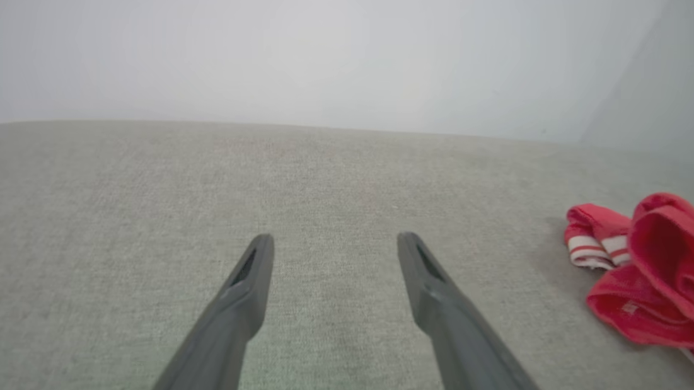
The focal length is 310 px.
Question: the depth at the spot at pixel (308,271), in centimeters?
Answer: Roughly 17 centimeters.

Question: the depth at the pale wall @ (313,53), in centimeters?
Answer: Roughly 46 centimeters.

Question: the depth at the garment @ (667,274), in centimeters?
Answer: Roughly 15 centimeters.

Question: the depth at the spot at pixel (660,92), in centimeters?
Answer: Roughly 66 centimeters.

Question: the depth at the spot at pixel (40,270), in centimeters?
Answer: Roughly 15 centimeters.

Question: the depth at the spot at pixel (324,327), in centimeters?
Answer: Roughly 15 centimeters.

